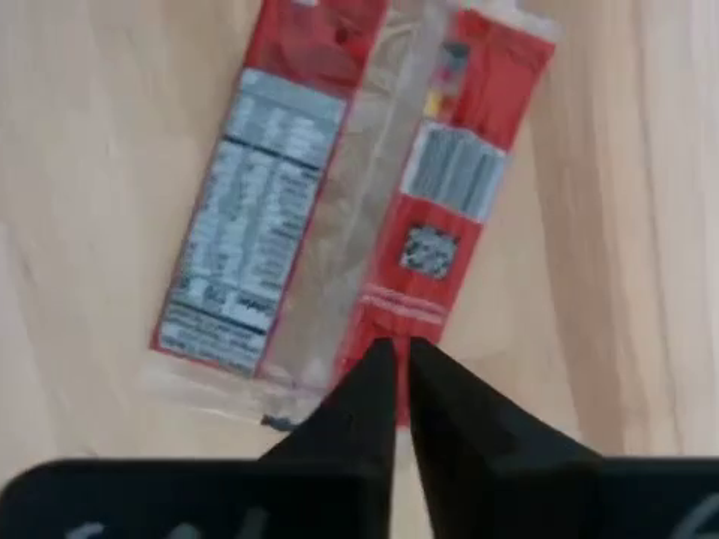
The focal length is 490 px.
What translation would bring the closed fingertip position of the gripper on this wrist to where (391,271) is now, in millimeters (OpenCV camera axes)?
(2, -18, 79)

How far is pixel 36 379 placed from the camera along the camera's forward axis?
0.592ft

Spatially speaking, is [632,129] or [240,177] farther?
[632,129]

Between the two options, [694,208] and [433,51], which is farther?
[694,208]

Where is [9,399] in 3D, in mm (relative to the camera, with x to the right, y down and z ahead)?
(-131, 49, 180)

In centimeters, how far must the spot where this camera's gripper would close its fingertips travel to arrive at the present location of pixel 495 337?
10.4

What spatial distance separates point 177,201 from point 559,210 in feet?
0.495

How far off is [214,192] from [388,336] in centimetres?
8.6

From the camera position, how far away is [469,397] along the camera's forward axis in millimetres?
76

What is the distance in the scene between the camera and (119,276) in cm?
18.0

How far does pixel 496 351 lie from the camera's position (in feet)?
0.664

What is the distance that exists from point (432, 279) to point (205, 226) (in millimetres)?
88

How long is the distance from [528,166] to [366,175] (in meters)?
0.066

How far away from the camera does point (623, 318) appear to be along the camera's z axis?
0.683ft

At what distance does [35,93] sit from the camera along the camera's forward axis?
0.170 meters

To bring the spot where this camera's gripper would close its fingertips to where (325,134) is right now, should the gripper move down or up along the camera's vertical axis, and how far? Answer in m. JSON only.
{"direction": "up", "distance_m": 0.069}

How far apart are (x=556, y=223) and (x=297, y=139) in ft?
0.360

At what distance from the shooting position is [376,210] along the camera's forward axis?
188mm

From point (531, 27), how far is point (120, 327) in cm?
19.6

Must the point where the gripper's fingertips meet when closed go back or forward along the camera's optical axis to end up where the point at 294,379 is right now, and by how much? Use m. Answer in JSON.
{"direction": "forward", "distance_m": 0.084}

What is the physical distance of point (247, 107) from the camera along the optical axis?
0.173 metres

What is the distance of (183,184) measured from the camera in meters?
0.180

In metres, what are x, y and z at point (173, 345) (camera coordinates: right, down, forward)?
(-0.071, 0.029, 0.184)

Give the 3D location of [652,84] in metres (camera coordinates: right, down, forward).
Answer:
(0.120, -0.076, 0.198)
